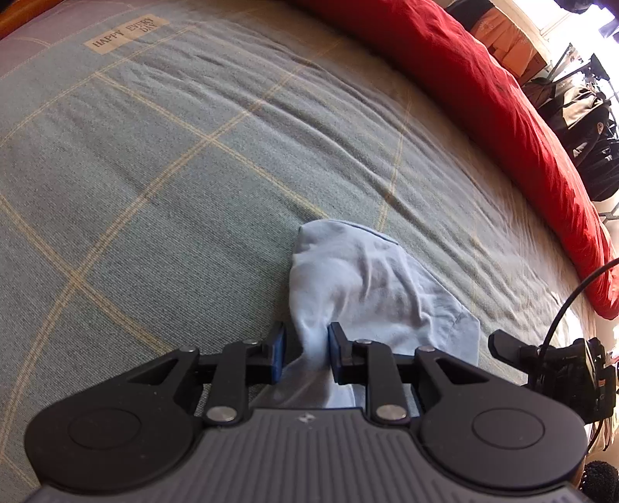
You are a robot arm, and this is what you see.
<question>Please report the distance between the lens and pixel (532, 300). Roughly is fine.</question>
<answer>It's roughly 0.41 metres from the lens.</answer>
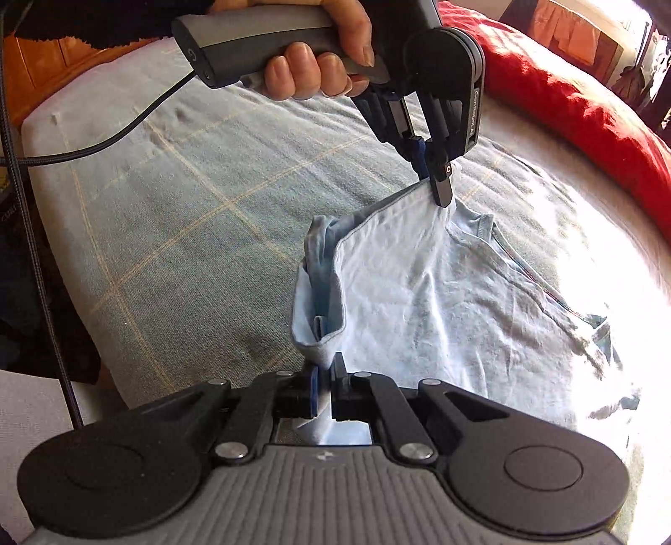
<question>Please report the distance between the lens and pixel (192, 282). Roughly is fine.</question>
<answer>It's roughly 0.23 metres from the lens.</answer>
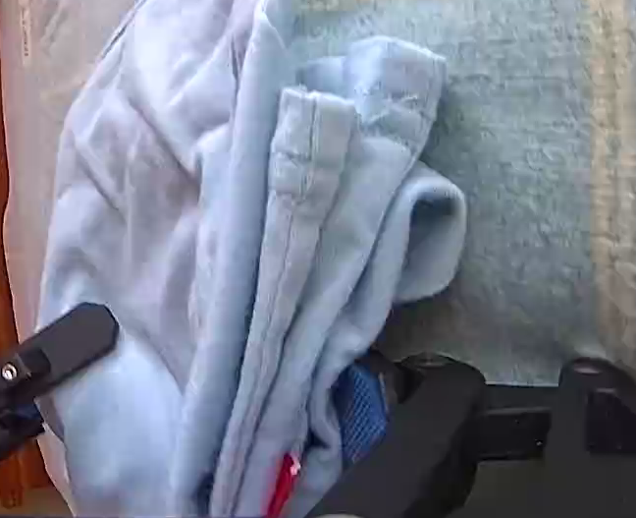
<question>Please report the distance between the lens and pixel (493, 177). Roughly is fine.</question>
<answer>It's roughly 0.13 metres from the lens.</answer>
